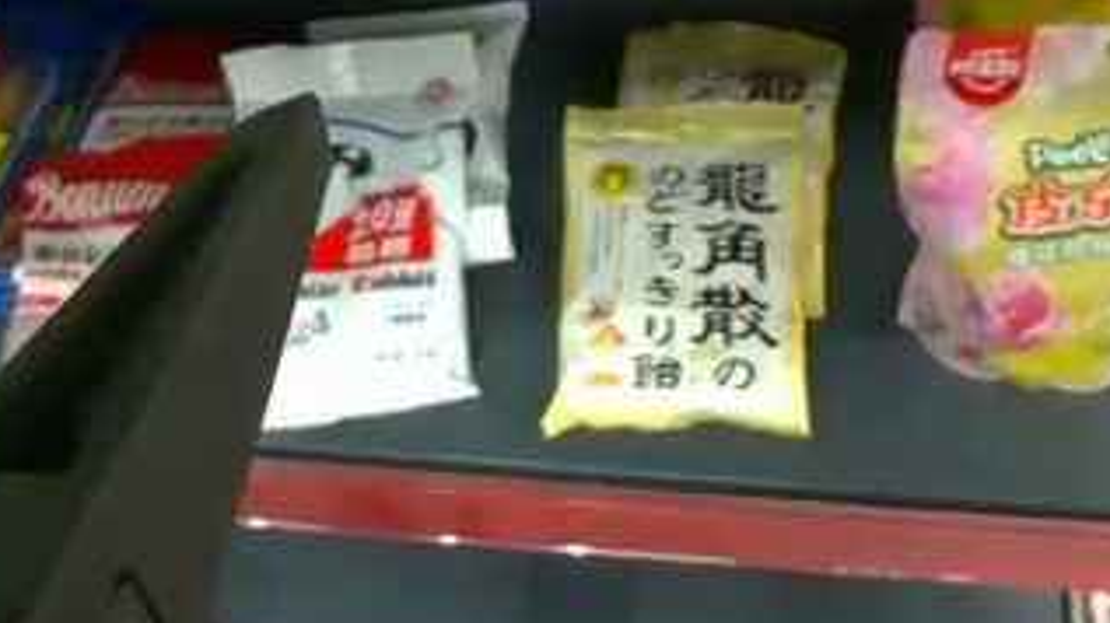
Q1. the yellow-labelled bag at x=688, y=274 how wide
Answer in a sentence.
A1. The span of the yellow-labelled bag at x=688, y=274 from edge to edge is 12.4 centimeters.

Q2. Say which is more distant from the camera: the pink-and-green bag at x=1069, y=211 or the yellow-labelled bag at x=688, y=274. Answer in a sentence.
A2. Seen from the camera, of the pink-and-green bag at x=1069, y=211 and the yellow-labelled bag at x=688, y=274 the further one is the yellow-labelled bag.

